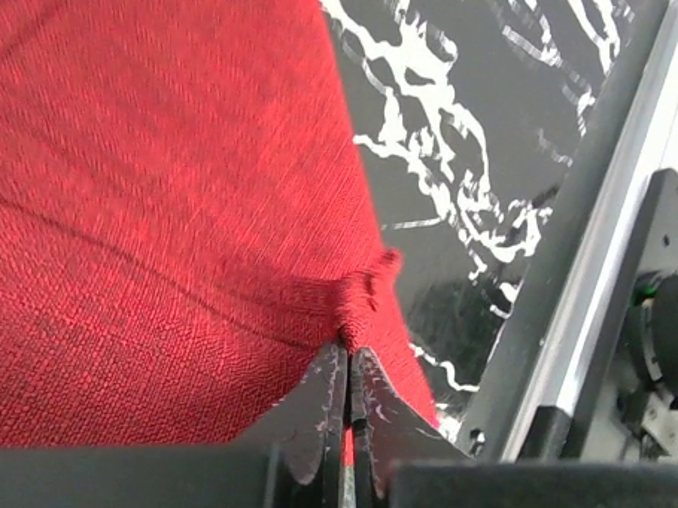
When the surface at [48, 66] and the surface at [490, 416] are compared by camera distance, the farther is the surface at [490, 416].
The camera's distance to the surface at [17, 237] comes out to 14 cm.
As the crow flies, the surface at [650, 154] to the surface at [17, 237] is 32 cm.
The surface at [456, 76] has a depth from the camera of 25 cm.
